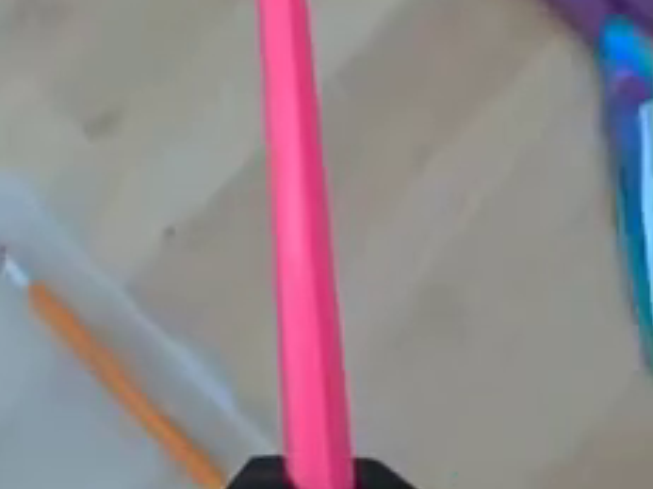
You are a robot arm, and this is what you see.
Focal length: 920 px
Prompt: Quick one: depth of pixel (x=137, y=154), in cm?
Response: 32.4cm.

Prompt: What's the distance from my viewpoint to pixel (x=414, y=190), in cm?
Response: 30.6cm.

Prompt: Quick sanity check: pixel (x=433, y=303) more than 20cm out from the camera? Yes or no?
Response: Yes.

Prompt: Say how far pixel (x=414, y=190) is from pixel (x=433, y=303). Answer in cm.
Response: 3.9cm.

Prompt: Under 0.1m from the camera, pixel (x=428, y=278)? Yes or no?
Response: No.

